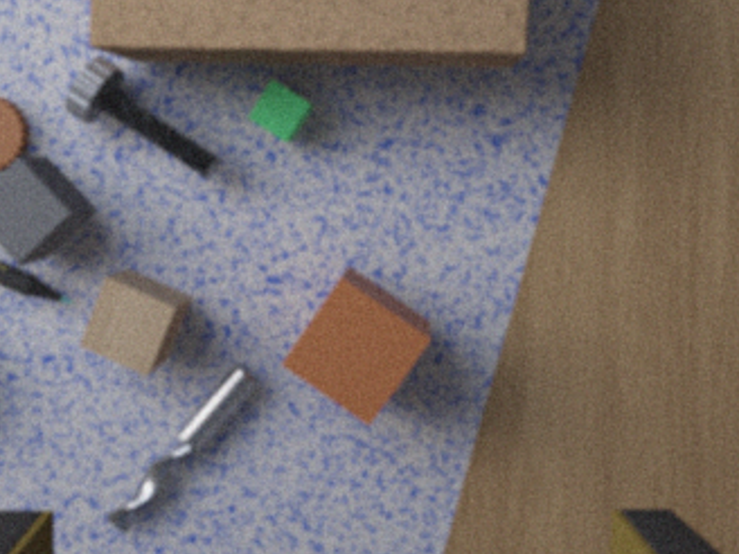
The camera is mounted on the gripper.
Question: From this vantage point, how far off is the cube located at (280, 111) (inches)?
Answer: 15.6

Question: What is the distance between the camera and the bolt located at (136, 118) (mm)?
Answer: 400

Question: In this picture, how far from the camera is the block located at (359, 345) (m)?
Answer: 0.383

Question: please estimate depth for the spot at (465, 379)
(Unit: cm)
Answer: 42.6

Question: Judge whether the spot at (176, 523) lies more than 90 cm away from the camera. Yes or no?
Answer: no

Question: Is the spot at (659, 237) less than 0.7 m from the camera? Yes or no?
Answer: yes

